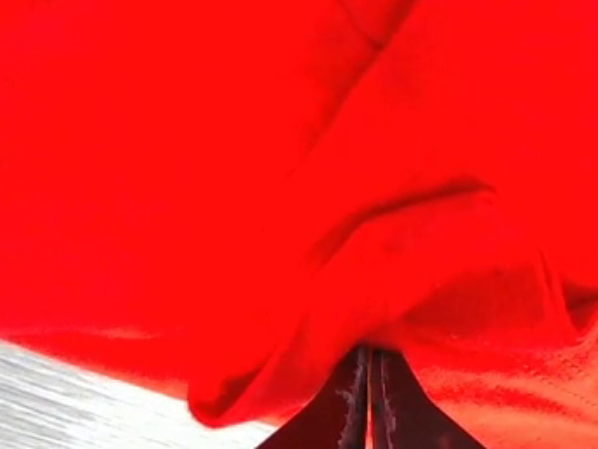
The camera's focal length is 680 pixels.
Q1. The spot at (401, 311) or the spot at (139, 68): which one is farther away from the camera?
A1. The spot at (401, 311).

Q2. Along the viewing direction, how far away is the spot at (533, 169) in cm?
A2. 11.5 centimetres.

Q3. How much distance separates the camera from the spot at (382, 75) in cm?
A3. 10.7 centimetres.

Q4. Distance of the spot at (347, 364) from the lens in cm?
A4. 12.7 centimetres.

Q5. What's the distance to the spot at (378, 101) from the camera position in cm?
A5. 10.9 centimetres.

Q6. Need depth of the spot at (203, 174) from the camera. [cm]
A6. 11.6 centimetres.

